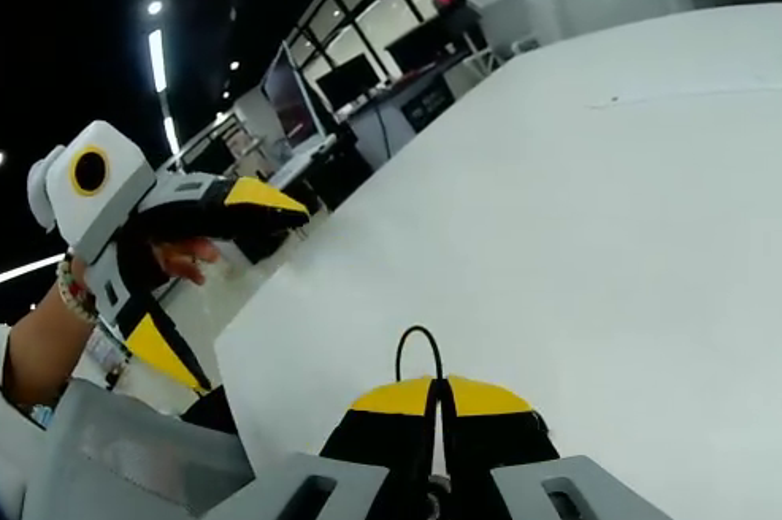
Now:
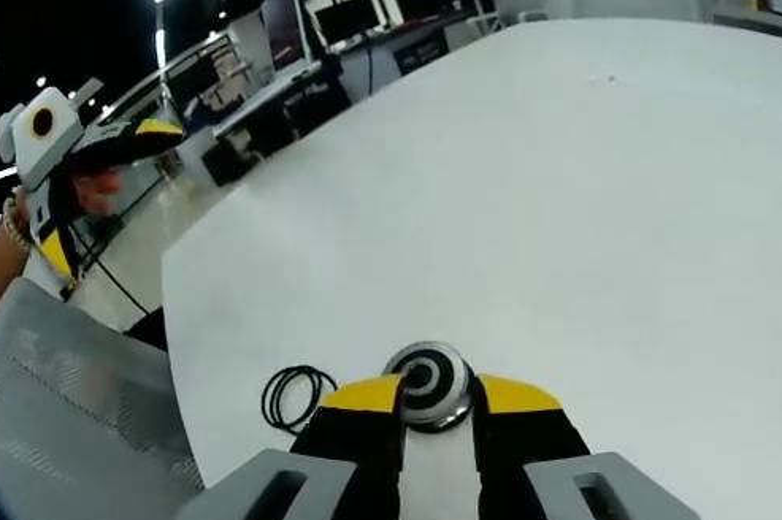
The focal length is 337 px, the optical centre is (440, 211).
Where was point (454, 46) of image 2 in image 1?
[458, 92]
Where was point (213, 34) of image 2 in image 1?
[220, 115]
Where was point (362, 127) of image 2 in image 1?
[388, 191]
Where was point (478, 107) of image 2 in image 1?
[494, 151]
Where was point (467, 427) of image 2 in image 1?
hidden
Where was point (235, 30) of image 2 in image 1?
[241, 108]
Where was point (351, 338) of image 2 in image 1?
hidden
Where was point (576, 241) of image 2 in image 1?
[609, 266]
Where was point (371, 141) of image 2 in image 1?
[400, 204]
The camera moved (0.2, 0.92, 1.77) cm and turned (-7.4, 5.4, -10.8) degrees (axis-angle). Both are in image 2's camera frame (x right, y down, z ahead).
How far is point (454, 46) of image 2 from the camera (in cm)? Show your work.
Match in image 1: (458, 92)
Lens distortion: too large to triangulate
Depth: about 201.0 cm
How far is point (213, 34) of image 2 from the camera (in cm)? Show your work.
Match in image 1: (220, 115)
Lens distortion: too large to triangulate
Depth: about 358.9 cm
